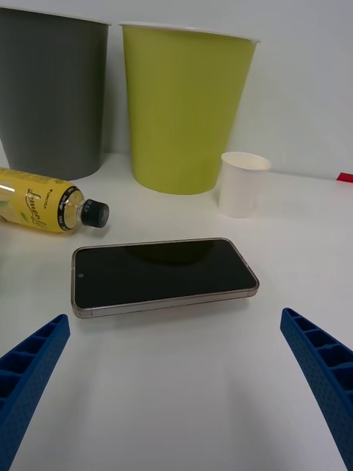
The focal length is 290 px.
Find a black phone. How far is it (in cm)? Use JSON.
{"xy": [164, 274], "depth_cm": 25.8}
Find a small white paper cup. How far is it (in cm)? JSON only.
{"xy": [243, 184], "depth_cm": 39.8}
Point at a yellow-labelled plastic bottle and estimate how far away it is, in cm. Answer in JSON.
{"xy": [40, 201], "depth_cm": 32.0}
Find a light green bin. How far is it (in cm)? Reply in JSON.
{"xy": [182, 107], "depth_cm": 40.0}
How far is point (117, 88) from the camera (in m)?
0.543
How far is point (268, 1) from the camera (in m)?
0.469
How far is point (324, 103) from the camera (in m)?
0.549
